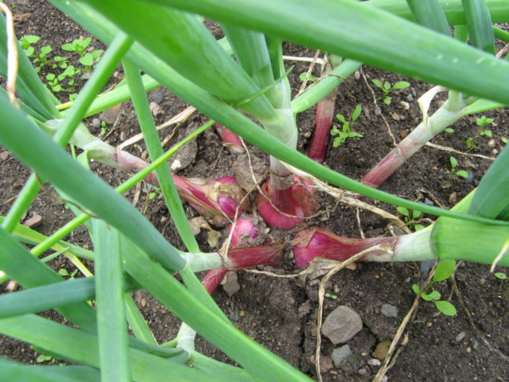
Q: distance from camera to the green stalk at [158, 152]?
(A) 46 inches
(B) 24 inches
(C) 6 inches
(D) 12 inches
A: D
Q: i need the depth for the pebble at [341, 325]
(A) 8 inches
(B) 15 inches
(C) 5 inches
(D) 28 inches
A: B
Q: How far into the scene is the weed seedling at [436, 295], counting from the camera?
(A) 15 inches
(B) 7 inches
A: A
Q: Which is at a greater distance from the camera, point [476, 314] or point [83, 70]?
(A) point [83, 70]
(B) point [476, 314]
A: A
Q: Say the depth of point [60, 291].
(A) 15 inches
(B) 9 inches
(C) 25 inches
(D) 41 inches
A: B
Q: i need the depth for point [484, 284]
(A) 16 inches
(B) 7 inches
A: A
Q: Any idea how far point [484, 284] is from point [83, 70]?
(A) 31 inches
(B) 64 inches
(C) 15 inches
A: C
